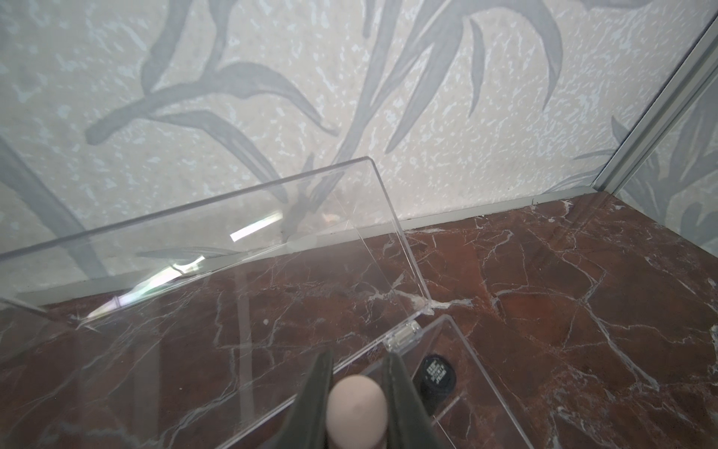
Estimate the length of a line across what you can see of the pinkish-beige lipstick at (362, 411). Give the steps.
Physical size ~ 1.7 cm
Edge pixels: (326, 411), (387, 411)
Size in the image = 387 - 326 = 61 px
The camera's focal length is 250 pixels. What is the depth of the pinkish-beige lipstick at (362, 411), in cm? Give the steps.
Depth = focal length * physical size / size in the image = 250 * 1.7 / 61 = 7.0 cm
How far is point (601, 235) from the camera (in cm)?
36.4
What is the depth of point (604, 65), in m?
0.344
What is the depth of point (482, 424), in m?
0.192
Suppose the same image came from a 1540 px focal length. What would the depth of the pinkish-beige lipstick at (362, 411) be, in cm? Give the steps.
Depth = focal length * physical size / size in the image = 1540 * 1.7 / 61 = 42.9 cm
